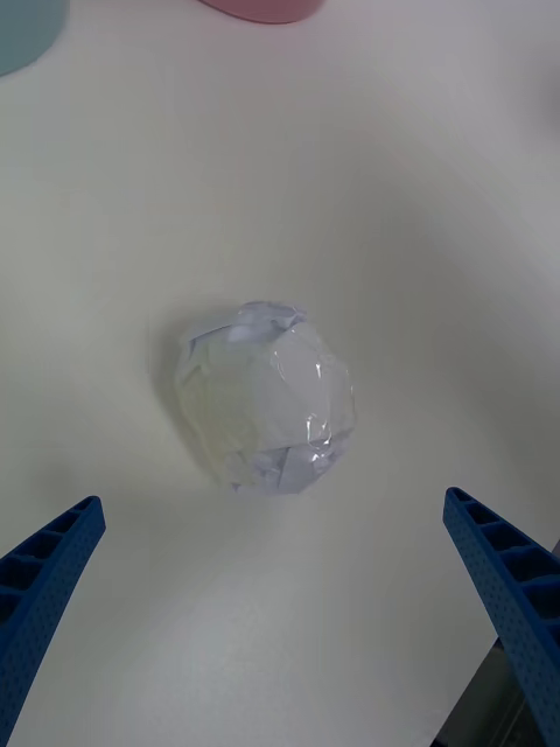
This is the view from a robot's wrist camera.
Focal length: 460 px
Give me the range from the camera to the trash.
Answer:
16.2 centimeters.
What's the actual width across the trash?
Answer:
6.6 centimeters.
